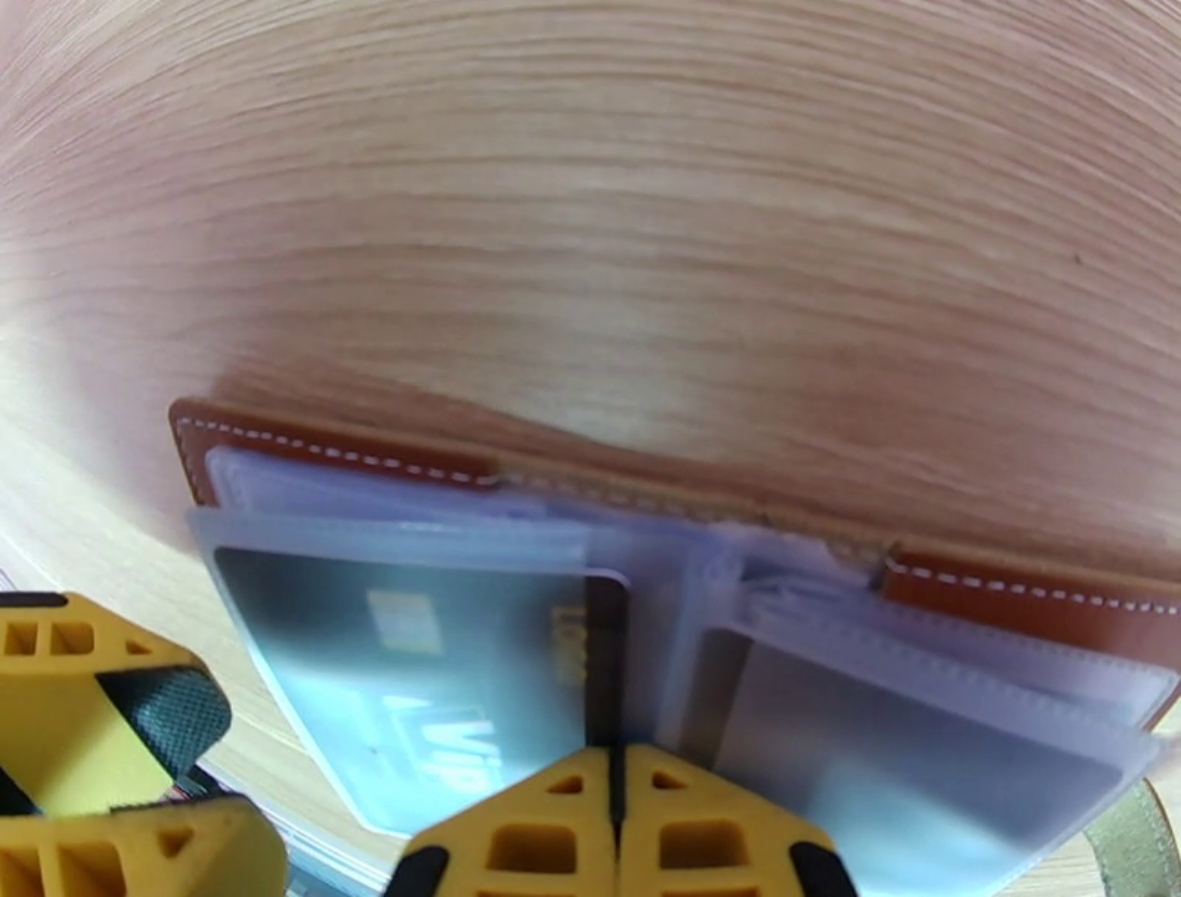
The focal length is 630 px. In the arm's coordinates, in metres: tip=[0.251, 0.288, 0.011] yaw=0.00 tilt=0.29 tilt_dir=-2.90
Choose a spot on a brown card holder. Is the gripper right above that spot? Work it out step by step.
Brown card holder: pixel (1116, 614)
Going straight down, the gripper lands at: (633, 741)
Gap right in the picture: about 0.064 m
Gap up in the picture: about 0.042 m
Picture right, in the arm's axes = (cos(yaw), sin(yaw)) = (cos(0.00), sin(0.00)) = (1.000, 0.000)
Picture up, in the arm's axes = (-sin(yaw), cos(yaw)) = (0.000, 1.000)
Move = gap right * picture right + gap up * picture up = 0.064 * (1.000, 0.000) + 0.042 * (0.000, 1.000) = (0.064, 0.042) m
Goal = tip + move = (0.251, 0.288) + (0.064, 0.042) = (0.315, 0.330) m
Distance to move = sqrt(0.064^2 + 0.042^2) = 0.077 m
Lined up (within 0.02 m)? 0.077 >= 0.02, so no
